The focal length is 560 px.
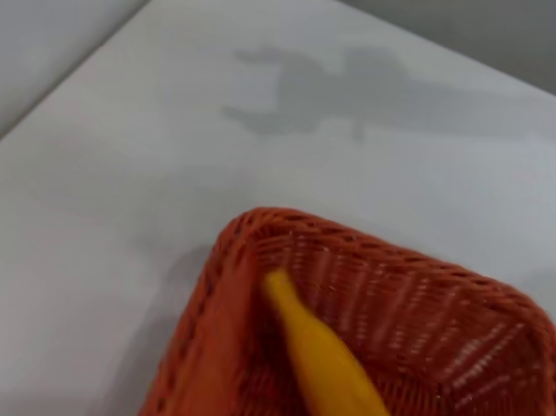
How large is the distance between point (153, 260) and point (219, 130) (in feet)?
0.468

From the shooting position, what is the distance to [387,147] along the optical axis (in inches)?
20.53

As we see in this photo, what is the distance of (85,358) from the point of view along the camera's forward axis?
14.65 inches

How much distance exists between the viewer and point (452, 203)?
0.495m

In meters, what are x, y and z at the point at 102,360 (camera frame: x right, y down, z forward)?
(-0.117, 0.102, 0.373)

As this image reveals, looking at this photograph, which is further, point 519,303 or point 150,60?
point 150,60

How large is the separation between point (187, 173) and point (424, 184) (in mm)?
210

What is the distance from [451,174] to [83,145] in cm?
32.5

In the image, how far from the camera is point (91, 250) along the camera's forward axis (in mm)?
417

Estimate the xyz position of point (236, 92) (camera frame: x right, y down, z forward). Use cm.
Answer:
(-3.9, -11.0, 53.1)

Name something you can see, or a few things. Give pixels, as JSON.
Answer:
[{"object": "banana", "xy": [324, 363]}, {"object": "basket", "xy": [262, 218]}]

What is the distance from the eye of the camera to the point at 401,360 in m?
0.397

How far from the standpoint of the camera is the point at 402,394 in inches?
15.28

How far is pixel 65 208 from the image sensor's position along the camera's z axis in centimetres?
43.3

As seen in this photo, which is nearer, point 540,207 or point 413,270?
point 413,270

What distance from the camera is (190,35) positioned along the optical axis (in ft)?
1.855

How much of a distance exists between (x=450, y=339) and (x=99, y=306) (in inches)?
9.46
